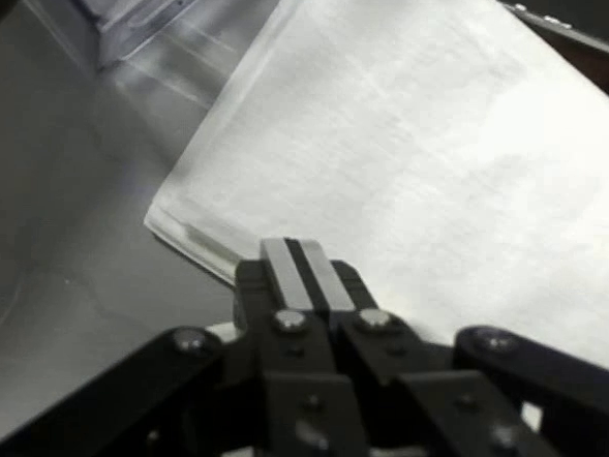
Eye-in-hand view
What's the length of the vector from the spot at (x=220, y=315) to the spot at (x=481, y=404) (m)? About 0.111 m, straight-line.
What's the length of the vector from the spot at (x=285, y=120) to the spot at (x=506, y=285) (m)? About 0.076 m, straight-line.
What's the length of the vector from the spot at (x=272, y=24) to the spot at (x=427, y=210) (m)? About 0.064 m, straight-line.
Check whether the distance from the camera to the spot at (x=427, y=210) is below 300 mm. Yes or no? yes
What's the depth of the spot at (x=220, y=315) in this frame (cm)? 20.3 cm, roughly.
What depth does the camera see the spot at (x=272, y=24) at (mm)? Around 191 mm.
